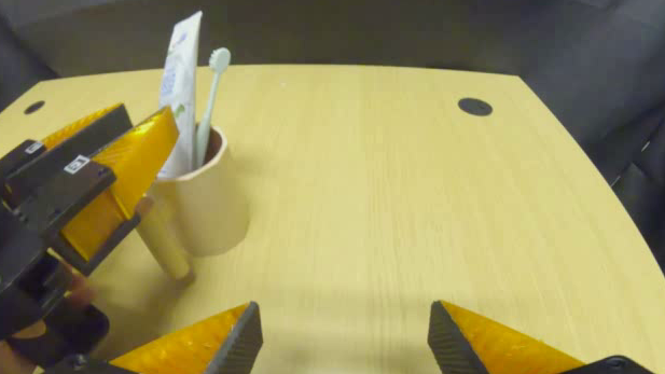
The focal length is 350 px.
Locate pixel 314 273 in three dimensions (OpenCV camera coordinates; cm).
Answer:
(-1.4, 7.4, 25.3)

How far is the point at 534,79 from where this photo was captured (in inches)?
21.46

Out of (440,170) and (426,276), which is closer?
(426,276)

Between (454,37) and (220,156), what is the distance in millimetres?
479

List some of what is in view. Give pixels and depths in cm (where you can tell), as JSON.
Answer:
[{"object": "toothbrush", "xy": [213, 87]}, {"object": "cup", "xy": [211, 201], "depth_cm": 24.3}, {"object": "wooden table", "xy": [413, 195], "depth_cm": 31.8}]

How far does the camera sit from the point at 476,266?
255 mm

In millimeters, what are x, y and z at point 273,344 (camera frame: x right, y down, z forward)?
(-40, 120, 207)

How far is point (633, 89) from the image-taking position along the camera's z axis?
49.5 cm

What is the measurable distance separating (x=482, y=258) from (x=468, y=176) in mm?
114

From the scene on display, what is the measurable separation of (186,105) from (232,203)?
0.092 metres

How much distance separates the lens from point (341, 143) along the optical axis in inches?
15.29

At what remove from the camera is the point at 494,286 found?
9.52 inches

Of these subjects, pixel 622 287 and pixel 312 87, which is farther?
pixel 312 87

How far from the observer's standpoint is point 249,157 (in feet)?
1.216

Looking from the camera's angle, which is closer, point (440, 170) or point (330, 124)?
point (440, 170)

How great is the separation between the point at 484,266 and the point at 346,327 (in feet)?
0.406

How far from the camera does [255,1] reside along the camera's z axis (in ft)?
1.620

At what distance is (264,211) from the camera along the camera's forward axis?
30.4 centimetres
